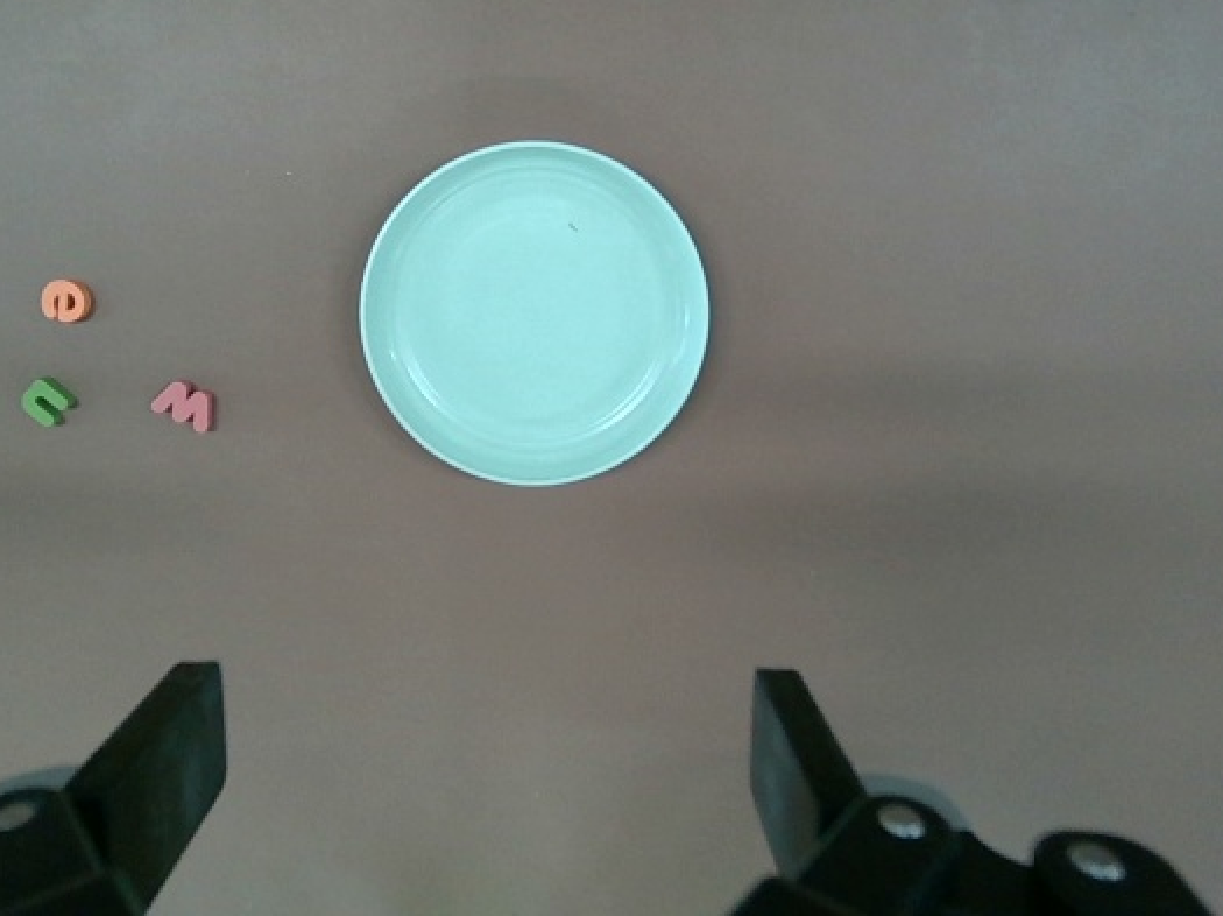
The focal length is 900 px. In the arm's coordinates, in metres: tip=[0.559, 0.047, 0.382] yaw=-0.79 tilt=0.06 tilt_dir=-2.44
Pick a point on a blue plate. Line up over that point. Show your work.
Blue plate: at (536, 304)
Where the gripper would land: (533, 350)
Offset right in the picture ≈ 0.002 m
Offset up in the picture ≈ 0.028 m
Picture right, in the arm's axes = (cos(yaw), sin(yaw)) = (cos(-0.79), sin(-0.79)) = (0.704, -0.710)
Picture up, in the arm's axes = (-sin(yaw), cos(yaw)) = (0.710, 0.704)
Move = offset right * picture right + offset up * picture up = 0.002 * (0.704, -0.710) + 0.028 * (0.710, 0.704) = (0.021, 0.018) m
Goal = tip + move = (0.559, 0.047) + (0.021, 0.018) = (0.580, 0.065) m
Distance to move = sqrt(0.021^2 + 0.018^2) = 0.028 m
Lined up already (within 0.02 m)? 0.028 >= 0.02, so no
